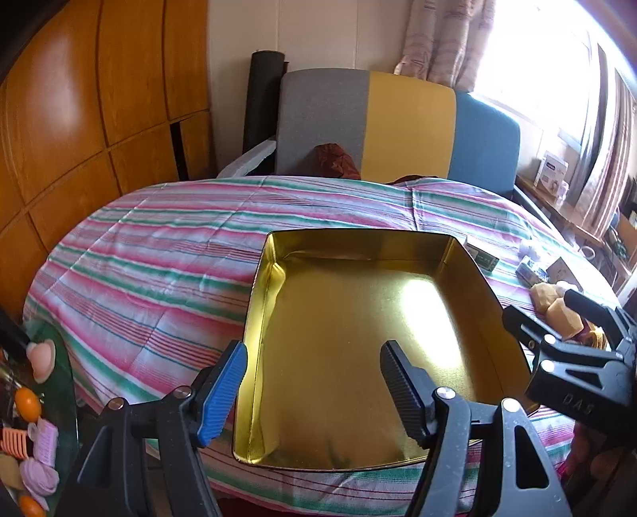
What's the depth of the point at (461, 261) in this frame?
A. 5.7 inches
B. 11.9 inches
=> B
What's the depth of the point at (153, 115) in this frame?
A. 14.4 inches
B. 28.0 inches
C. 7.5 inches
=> B
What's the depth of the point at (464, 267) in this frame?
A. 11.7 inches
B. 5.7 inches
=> A
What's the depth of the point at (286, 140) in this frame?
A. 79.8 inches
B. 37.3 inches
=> B
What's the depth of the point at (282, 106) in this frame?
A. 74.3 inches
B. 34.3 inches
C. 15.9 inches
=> B
